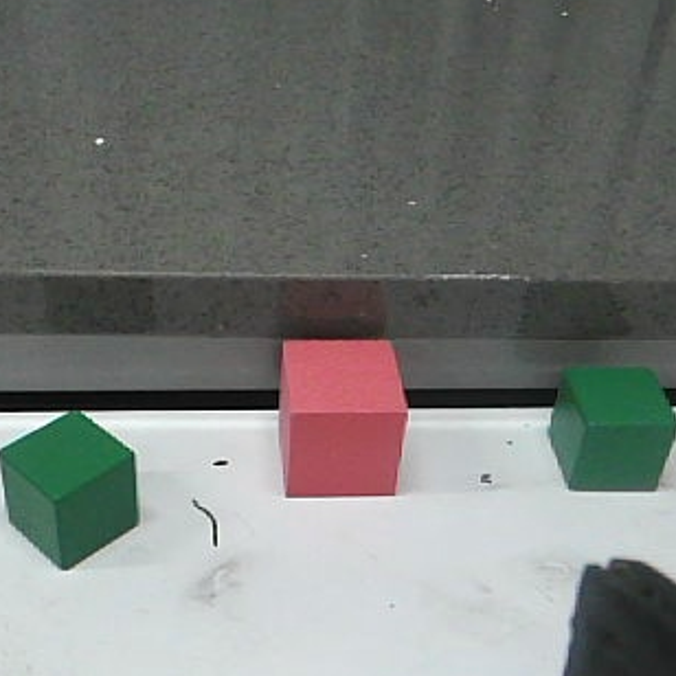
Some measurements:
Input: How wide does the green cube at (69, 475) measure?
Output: In reality, the green cube at (69, 475) is 2.8 in wide.
